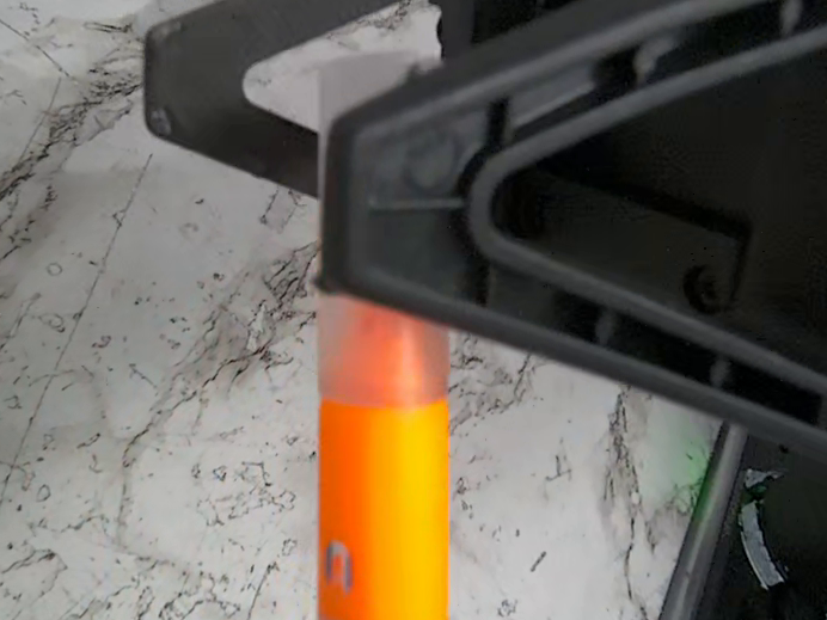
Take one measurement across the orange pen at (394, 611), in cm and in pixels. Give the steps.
Real span ≈ 1.4 cm
Edges: (318, 611), (448, 611)
Apparent span = 448 − 318 = 130 px
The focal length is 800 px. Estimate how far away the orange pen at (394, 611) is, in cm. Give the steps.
Distance from the camera = focal length × real span / apparent span = 800 × 1.4 / 130 = 8.6 cm
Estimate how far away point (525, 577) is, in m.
0.323
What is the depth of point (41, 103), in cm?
35.6
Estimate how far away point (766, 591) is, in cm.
36.1
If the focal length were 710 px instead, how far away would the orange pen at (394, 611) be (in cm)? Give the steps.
Distance from the camera = focal length × real span / apparent span = 710 × 1.4 / 130 = 7.6 cm
